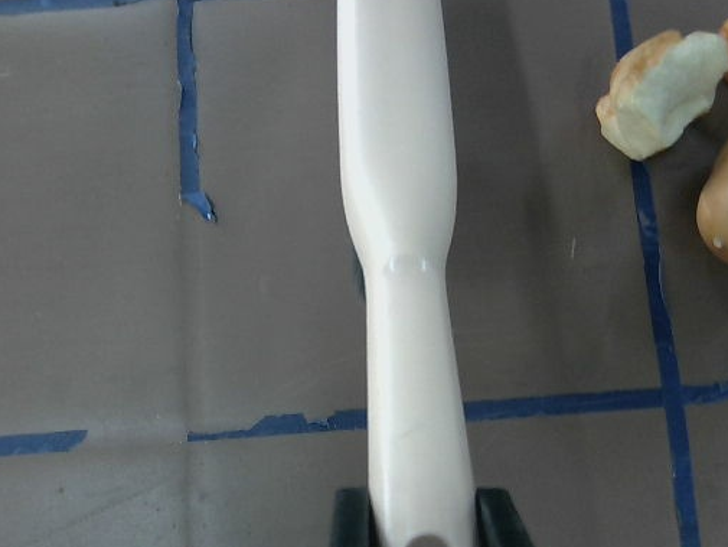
**Question:** Judge whether the spot at (94, 329) lies more than 20 centimetres away from the camera.
a) Yes
b) No
**Answer:** a)

**Question:** What distance is the spot at (105, 492) from the camera at?
a) 171.0 centimetres
b) 99.5 centimetres
c) 57.9 centimetres
d) 33.7 centimetres
**Answer:** d)

**Question:** For the log: distance between the spot at (339, 243) and the spot at (94, 329)?
a) 19.8 centimetres
b) 13.6 centimetres
**Answer:** b)

